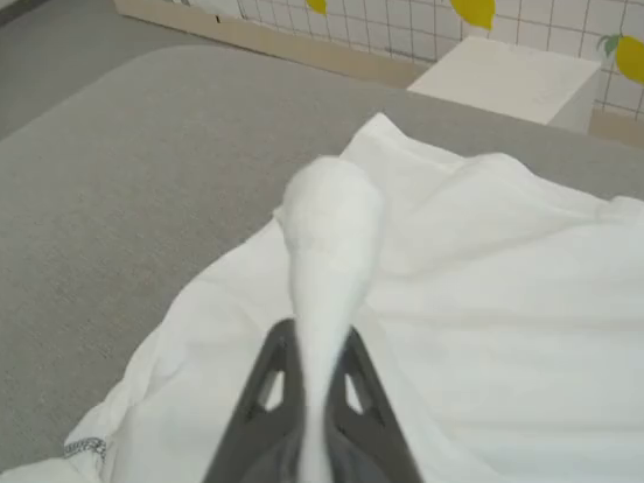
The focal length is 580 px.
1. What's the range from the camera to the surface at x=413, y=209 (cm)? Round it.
about 37 centimeters
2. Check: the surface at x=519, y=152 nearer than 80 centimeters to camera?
yes
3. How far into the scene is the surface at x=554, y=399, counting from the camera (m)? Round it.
about 0.26 meters
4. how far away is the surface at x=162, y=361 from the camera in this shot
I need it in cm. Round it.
about 31 centimeters
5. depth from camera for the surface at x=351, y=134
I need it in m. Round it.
about 0.45 meters
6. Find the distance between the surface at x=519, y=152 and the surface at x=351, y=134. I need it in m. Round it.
about 0.12 meters
